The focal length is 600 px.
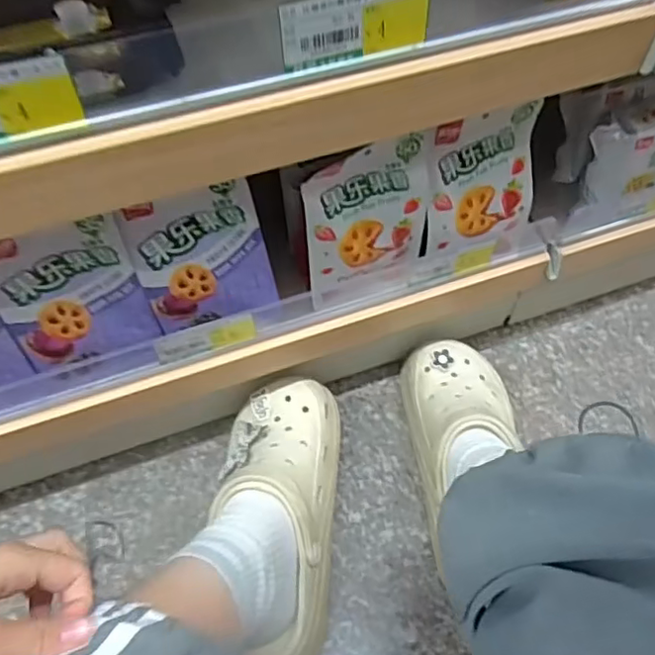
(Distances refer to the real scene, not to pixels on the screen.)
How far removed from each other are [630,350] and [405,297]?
0.323 meters

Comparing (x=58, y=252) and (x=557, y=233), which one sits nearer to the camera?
(x=58, y=252)

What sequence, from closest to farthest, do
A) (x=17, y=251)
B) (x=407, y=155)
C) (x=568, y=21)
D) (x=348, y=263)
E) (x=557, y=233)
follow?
(x=568, y=21), (x=17, y=251), (x=407, y=155), (x=348, y=263), (x=557, y=233)

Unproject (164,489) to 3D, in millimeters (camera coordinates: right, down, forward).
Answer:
(-162, 161, 605)

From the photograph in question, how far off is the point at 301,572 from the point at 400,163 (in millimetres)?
331

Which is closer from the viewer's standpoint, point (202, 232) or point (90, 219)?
point (90, 219)

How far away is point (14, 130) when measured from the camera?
285 millimetres

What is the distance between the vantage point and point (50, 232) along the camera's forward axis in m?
0.397

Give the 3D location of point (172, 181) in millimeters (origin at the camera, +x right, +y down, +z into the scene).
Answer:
(-102, -96, 400)

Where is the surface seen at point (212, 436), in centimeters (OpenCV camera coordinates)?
(-12.1, 11.5, 63.5)

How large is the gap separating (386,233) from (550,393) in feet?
1.018

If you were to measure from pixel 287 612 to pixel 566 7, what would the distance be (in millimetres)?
460

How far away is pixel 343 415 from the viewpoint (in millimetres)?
643

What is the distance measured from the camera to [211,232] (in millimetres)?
441

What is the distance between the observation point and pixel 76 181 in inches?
14.79

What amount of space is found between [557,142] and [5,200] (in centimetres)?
47.1

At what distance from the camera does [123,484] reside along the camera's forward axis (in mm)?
610

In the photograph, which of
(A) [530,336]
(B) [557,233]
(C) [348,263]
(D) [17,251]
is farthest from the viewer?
(A) [530,336]

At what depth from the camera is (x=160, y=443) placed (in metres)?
0.634

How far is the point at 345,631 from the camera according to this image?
532mm

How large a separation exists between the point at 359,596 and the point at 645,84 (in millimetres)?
527

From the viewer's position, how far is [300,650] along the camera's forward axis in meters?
0.483

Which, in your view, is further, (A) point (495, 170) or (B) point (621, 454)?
(A) point (495, 170)
